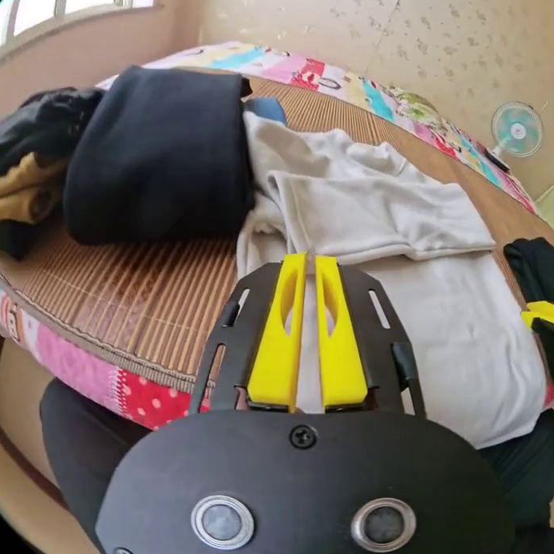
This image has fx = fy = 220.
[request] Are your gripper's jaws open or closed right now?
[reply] Nearly closed, with a narrow gap.
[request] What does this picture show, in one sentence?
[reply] It shows a gripper with yellow fingers over a white garment on a mat-covered bed, with other clothes nearby.
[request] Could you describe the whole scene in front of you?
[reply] I see a bed covered with a slatted mat over a colourful patterned sheet, with a white long-sleeved garment partly folded in front of my gripper. A folded black garment and a pile of dark and tan clothes are on the left, and more dark fabric is at the right edge. A fan with teal blades stands in the background near a patterned wall.
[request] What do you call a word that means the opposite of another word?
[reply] A word that means the opposite of another is called an antonym.
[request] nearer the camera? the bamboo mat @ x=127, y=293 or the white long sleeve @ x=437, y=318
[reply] The bamboo mat.
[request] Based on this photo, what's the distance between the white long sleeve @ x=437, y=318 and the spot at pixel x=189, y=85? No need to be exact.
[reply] 47 cm.
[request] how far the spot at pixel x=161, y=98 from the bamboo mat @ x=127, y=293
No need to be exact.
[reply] 23 cm.
